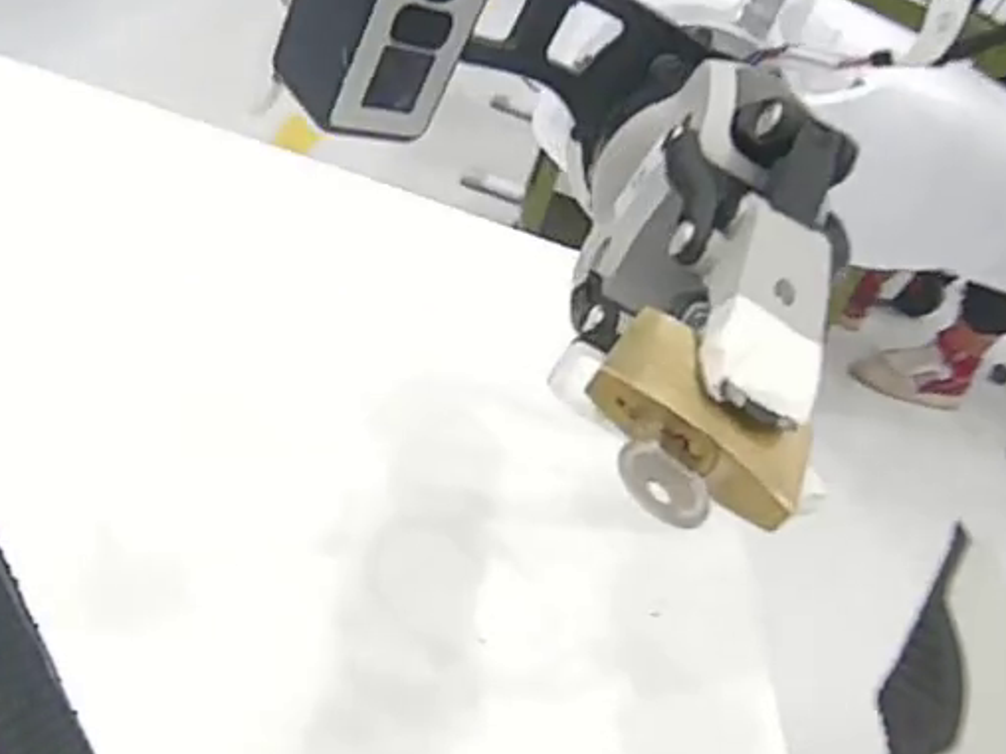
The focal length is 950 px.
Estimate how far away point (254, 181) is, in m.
0.647
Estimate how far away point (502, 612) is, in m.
0.414
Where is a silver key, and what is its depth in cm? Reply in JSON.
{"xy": [666, 479], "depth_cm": 16.4}
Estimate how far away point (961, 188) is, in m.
0.391
